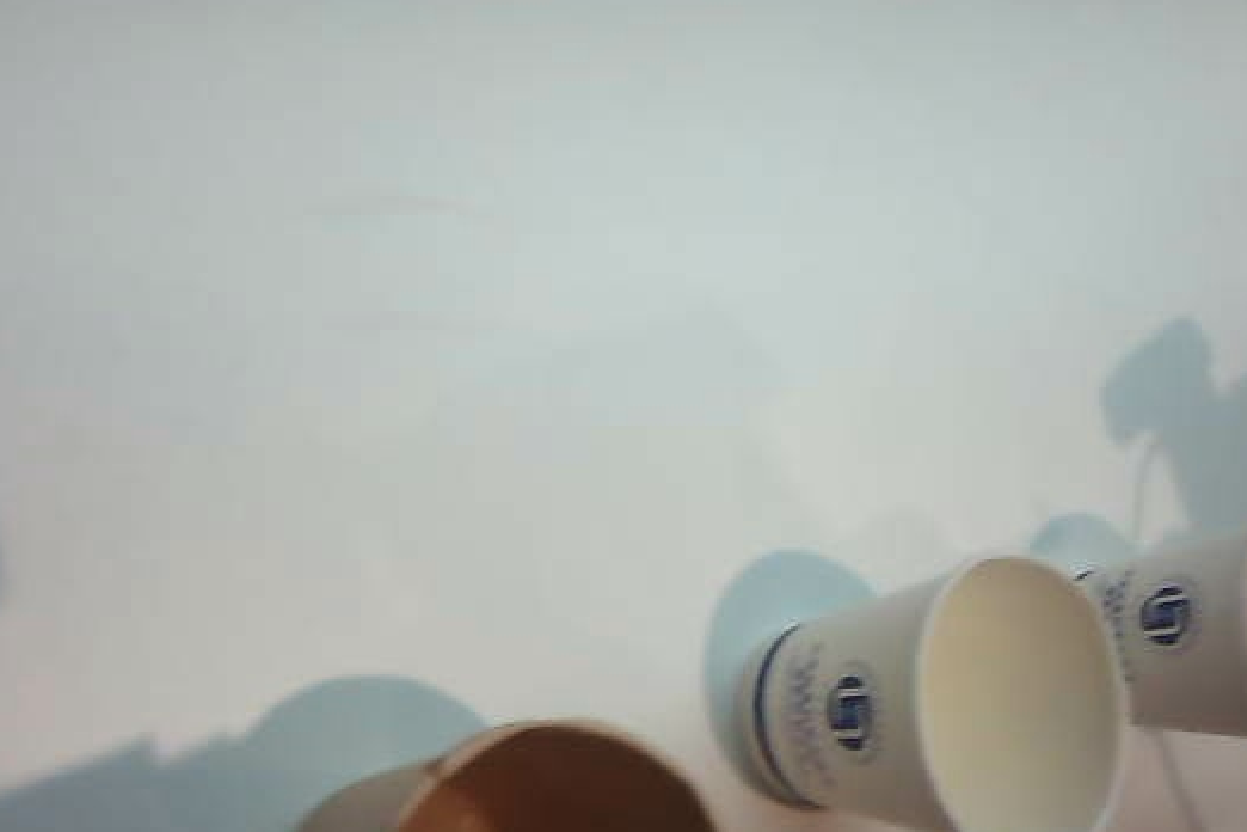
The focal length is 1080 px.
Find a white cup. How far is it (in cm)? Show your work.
Pixel: (949, 704)
Opposite edges: (771, 641), (1118, 739)
Apparent size = √((1118 - 771)² + (739 - 641)²) = 361 px
Real size ≈ 9.4 cm
Depth = focal length × real size / apparent size = 1080 × 9.4 / 361 = 28.1 cm
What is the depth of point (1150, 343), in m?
0.447
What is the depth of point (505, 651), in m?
0.280
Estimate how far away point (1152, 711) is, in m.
0.343
